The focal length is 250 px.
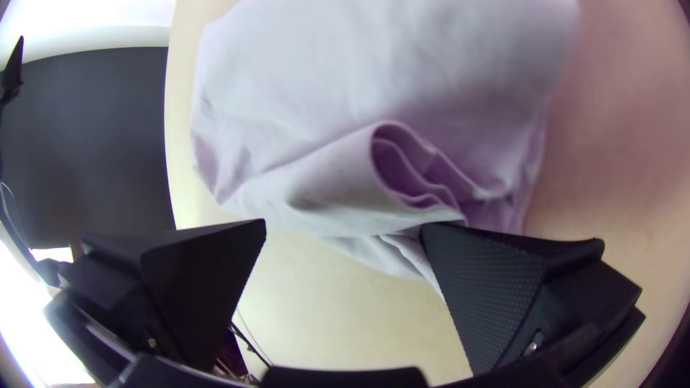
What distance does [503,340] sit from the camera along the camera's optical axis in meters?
0.045

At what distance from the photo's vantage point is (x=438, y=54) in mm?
105

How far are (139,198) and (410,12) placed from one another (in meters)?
1.804

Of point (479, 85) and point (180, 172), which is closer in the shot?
point (479, 85)

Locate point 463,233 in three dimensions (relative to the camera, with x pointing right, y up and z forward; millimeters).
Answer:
(40, -23, 73)

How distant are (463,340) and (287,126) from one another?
0.149 meters

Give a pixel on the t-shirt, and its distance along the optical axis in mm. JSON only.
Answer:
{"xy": [324, 80], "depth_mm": 138}

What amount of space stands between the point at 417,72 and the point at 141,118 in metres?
1.637

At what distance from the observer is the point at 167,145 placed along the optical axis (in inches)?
21.06

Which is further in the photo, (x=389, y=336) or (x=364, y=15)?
(x=389, y=336)

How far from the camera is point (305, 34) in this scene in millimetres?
145

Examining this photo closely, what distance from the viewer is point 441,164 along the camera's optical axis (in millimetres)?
101

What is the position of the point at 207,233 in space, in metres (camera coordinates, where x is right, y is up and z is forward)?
(-0.041, -0.021, 0.064)

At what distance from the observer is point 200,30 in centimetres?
30.7

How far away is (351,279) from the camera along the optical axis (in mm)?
175

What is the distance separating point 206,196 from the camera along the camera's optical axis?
35.4 centimetres

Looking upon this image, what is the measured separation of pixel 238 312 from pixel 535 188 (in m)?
0.507

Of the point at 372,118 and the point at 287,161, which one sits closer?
the point at 372,118
